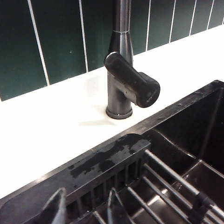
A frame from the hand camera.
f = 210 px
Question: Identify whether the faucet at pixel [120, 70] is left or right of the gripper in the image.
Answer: right

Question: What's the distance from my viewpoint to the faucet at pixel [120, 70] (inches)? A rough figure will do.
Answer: approximately 9 in

